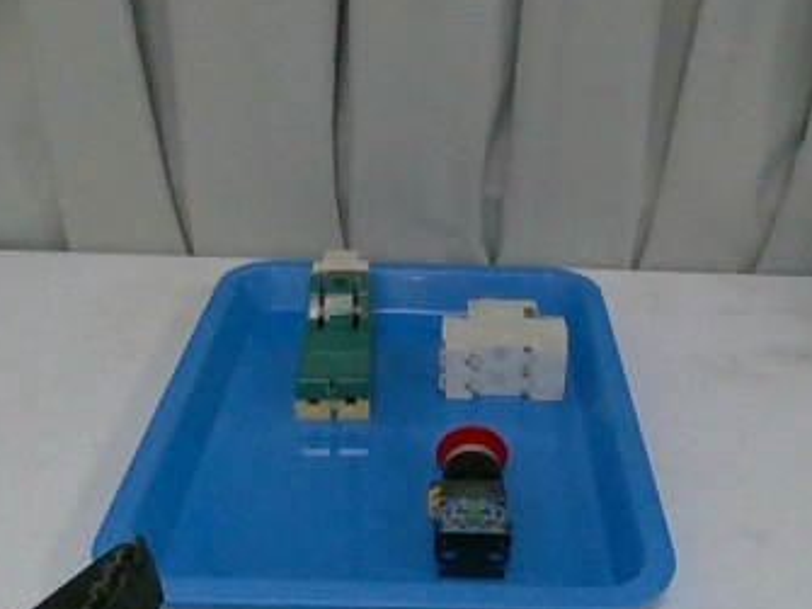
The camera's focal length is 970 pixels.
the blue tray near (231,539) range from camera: 483 mm
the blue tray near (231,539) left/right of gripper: left
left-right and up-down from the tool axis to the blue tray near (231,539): left 115 mm / down 255 mm
